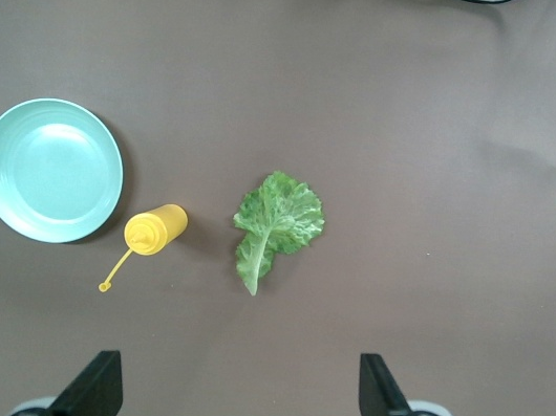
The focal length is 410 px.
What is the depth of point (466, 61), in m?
0.566
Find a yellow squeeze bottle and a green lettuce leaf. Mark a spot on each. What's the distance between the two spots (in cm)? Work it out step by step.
Yellow squeeze bottle: pixel (150, 230), depth ≈ 44.2 cm
Green lettuce leaf: pixel (281, 218), depth ≈ 57.2 cm
Difference across the image ≈ 14.7 cm
Depth difference = 57.2 − 44.2 = 13.0 cm
Total distance = √(difference across the image² + depth difference²) = √(14.7² + 13.0²) = 19.6 cm
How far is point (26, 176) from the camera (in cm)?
57.8
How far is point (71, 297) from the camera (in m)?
0.605
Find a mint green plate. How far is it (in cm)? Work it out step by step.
Position in the image: (50, 160)
Edges: (51, 99), (51, 242)
Size in the image = 242 − 99 = 143 px
Real size ≈ 20.0 cm
Distance = focal length × real size ÷ size in the image = 410 × 20.0 ÷ 143 = 57.3 cm
